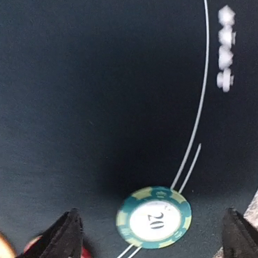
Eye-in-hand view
### What is the depth value of the green chip located at [155, 218], in centimeters? Format: JSON
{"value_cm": 11.7}

### Is the green chip located at [155, 218] on the gripper's line, within 0.74 centimeters? Format: JSON
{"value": false}

